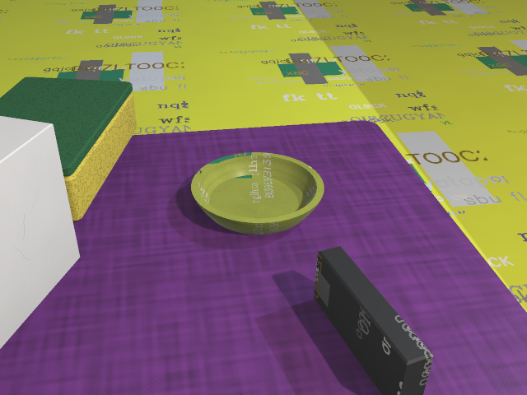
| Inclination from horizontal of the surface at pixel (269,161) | 65° |
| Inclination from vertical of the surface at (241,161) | 25° |
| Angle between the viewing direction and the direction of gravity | 57° |
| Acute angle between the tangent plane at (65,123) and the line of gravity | 90° |
